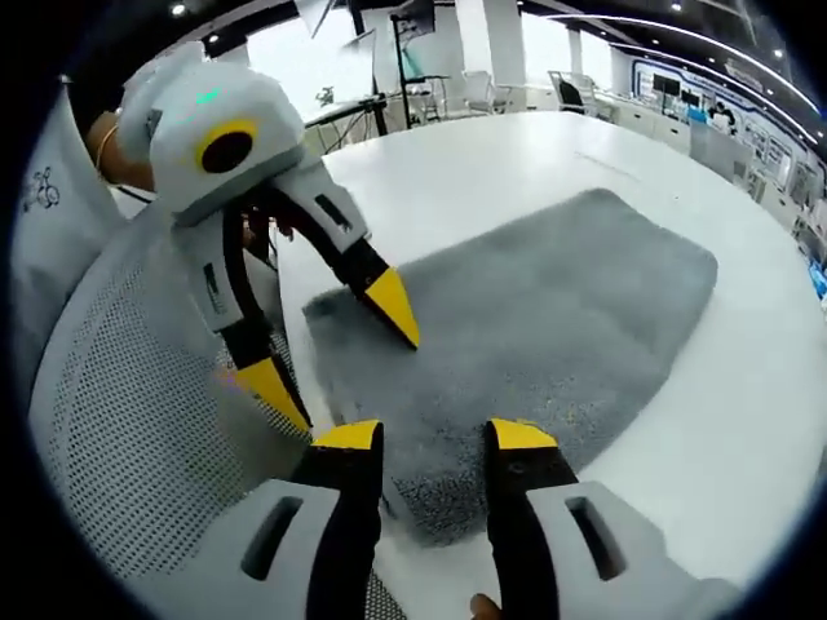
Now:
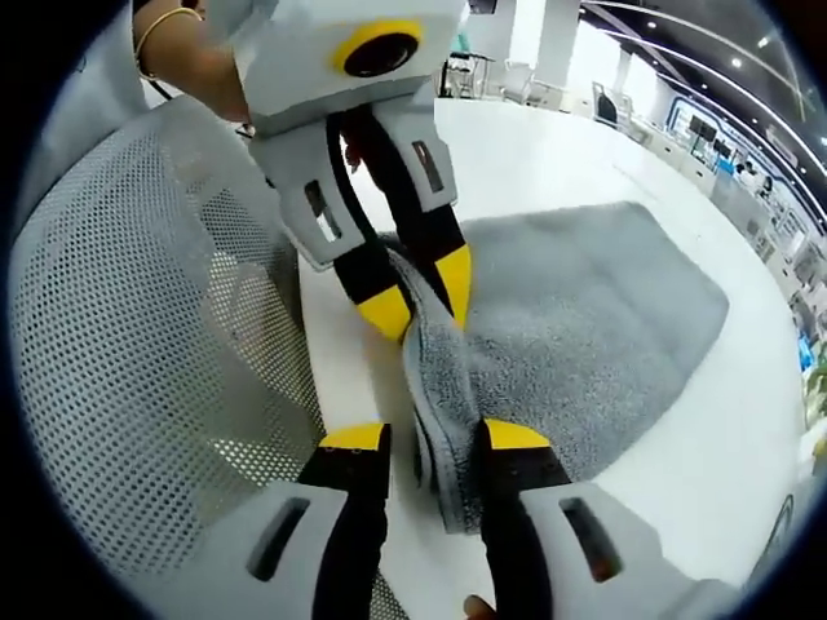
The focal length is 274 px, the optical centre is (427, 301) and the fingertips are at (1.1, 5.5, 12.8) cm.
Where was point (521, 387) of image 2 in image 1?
[478, 405]
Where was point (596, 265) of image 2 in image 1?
[558, 268]
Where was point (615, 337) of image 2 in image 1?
[582, 337]
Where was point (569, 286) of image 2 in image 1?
[528, 296]
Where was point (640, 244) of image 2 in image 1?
[604, 231]
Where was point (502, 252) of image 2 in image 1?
[456, 278]
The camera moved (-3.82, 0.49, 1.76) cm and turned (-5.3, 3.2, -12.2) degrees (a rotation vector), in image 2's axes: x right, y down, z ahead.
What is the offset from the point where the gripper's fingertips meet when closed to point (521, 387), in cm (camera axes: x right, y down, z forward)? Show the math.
Match in image 1: (478, 405)
Lens distortion: small
Without the rotation = (478, 405) rotated by (5.3, -3.2, 12.2) degrees = (442, 383)
Shift in x = 442 − 521 = -79 px
Pixels from centre = 442 − 427 = 15 px
Depth = (focal length × move right − pixels from centre × move ahead) ÷ shift = (274 × (-3.82) − 15 × 1.76) ÷ (-79) = (-1046.68 − 26.4) ÷ (-79) = -1073.08 ÷ (-79) = 13.6 cm
Right of the camera ≈ 5.1 cm
Down from the camera ≈ 4.7 cm
Offset = (right, down, depth) − fingertips = (5.1, 4.7, 13.6) − (1.1, 5.5, 12.8) = (4.0, -0.8, 0.8) cm
Between the fingers? maybe
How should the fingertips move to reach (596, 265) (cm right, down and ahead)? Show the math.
Match in image 1: (558, 268)
Lens distortion: too large to triangulate
Depth by eye ≈ 19.1 cm
Right of the camera ≈ 13.7 cm
Down from the camera ≈ -2.9 cm
Offset = (right, down, depth) − fingertips = (13.7, -2.9, 19.1) − (1.1, 5.5, 12.8) = (12.6, -8.4, 6.3) cm
Between the fingers? no
